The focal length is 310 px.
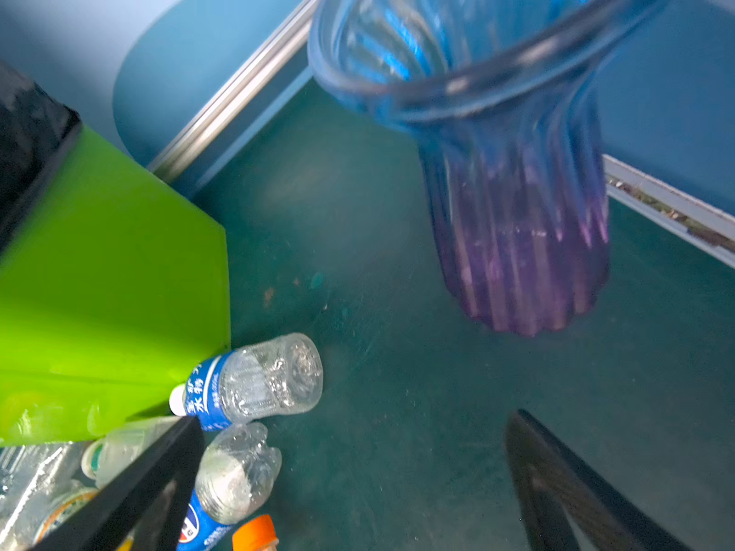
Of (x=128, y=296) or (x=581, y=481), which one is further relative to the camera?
(x=128, y=296)

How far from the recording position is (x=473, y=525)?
0.715ft

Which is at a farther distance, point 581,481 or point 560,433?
point 560,433

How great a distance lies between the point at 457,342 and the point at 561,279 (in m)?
0.11

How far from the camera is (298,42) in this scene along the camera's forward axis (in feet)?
1.37

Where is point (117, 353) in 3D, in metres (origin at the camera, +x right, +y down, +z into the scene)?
(-0.215, 0.062, 0.254)

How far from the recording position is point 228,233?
448 mm

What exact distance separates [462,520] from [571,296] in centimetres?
15.4

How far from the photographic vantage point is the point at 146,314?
0.906 feet

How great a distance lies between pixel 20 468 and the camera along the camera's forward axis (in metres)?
0.37

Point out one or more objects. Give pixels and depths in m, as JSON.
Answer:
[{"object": "bin", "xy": [91, 286], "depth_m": 0.238}, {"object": "blue-purple ribbed vase", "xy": [516, 215], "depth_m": 0.129}]

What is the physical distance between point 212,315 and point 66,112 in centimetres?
24.0

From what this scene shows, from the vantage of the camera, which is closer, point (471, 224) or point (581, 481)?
point (581, 481)

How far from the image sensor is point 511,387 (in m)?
0.23

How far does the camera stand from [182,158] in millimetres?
437

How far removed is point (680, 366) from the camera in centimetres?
20.2

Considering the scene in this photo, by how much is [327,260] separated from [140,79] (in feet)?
1.20

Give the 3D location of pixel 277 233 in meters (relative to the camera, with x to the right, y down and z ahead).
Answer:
(-0.120, -0.054, 0.400)
